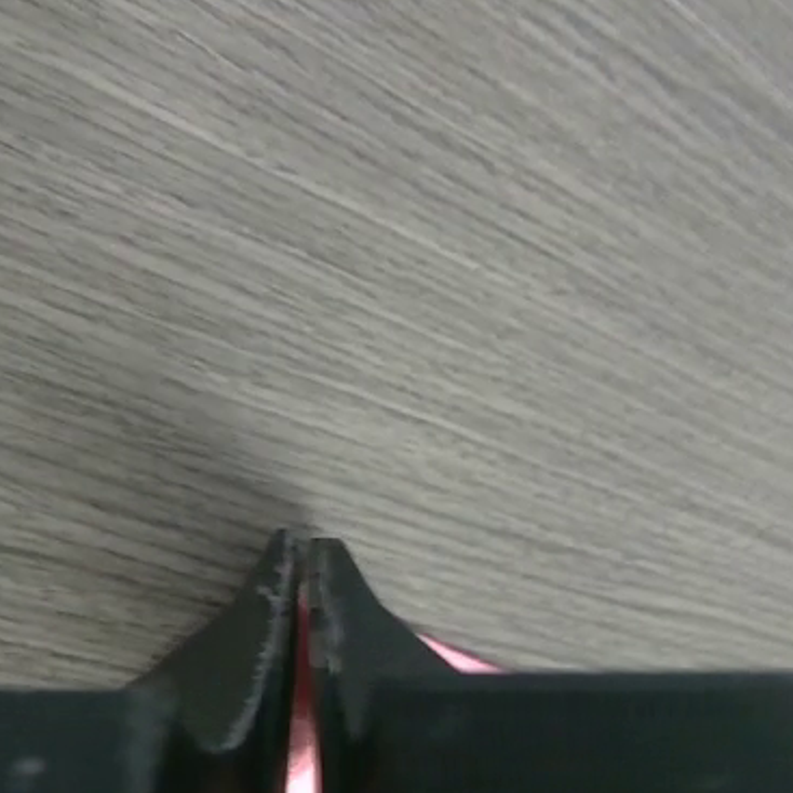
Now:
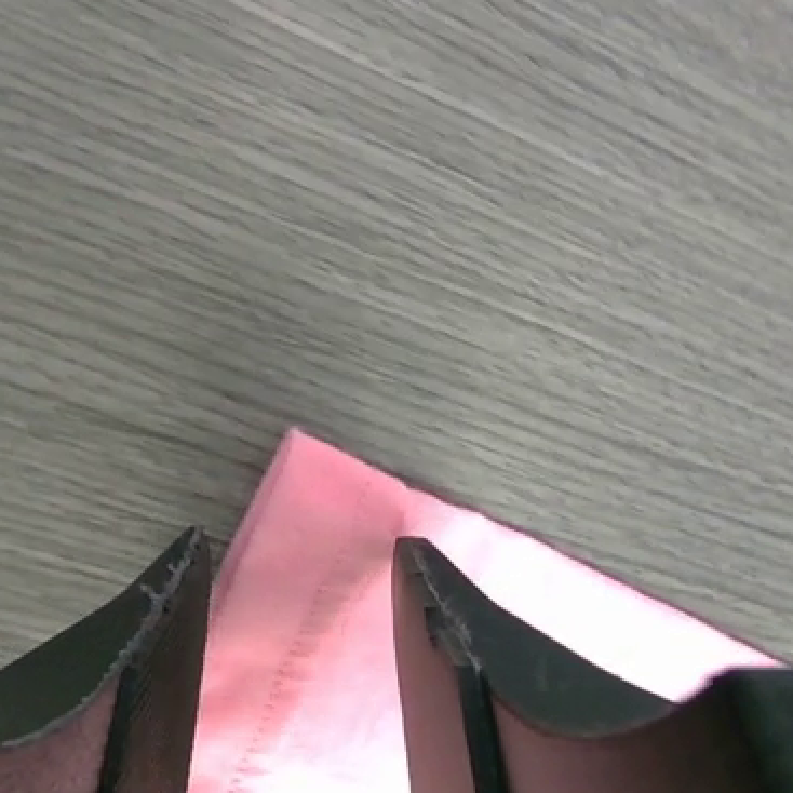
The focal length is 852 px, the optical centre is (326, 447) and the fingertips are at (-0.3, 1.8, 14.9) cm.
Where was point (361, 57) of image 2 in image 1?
[234, 147]
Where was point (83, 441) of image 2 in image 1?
out of view
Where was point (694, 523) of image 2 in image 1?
[564, 604]
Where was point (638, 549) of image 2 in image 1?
[513, 633]
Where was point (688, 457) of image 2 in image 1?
[557, 540]
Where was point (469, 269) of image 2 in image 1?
[347, 363]
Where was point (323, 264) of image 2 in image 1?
[196, 363]
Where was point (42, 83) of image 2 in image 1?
out of view
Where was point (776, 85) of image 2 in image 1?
[630, 183]
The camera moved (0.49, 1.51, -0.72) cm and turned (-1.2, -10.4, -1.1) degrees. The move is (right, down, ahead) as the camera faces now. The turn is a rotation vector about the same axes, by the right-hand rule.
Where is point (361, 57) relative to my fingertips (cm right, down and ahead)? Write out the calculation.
In image 1: (234, 147)
Lens distortion: small
Corrected for the turn = (234, 147) rotated by (1.2, 10.4, 1.1) degrees = (395, 127)
Shift in y = 127 - 57 = 70 px
Pixels from centre = 127 - 447 = -320 px
Depth = (focal length × move down - pixels from centre × move ahead) / shift = (852 × 1.51 - (-320) × (-0.72)) / 70 = (1286.52 - 230.4) / 70 = 1056.12 / 70 = 15.1 cm
Right of the camera = (x - centre x) × depth / focal length = (361 - 326) × 15.1 / 852 = 0.6 cm
Down from the camera = (y - centre y) × depth / focal length = (57 - 447) × 15.1 / 852 = -6.9 cm
Offset = (right, down, depth) - fingertips = (0.6, -6.9, 15.1) - (-0.3, 1.8, 14.9) = (0.9, -8.7, 0.2) cm
If I closed now, would that point be between the fingertips? no
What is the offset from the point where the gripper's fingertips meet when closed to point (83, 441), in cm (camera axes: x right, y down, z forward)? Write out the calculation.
In image 1: out of view, so can't triangulate
Depth by eye ≈ 14.6 cm
Right of the camera = (x - centre x) × depth / focal length = (83 - 326) × 14.6 / 852 = -4.2 cm
Down from the camera = (y - centre y) × depth / focal length = (441 - 447) × 14.6 / 852 = -0.1 cm
Offset = (right, down, depth) - fingertips = (-4.2, -0.1, 14.6) - (-0.3, 1.8, 14.9) = (-3.9, -1.9, -0.3) cm
If I closed now, would that point be between the fingertips? maybe
